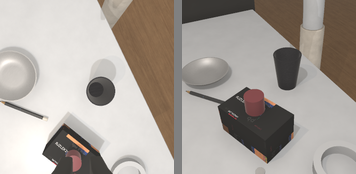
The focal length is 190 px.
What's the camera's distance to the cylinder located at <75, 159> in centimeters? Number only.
43.4
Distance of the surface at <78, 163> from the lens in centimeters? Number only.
43.5
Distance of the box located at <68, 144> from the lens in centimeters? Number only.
46.9
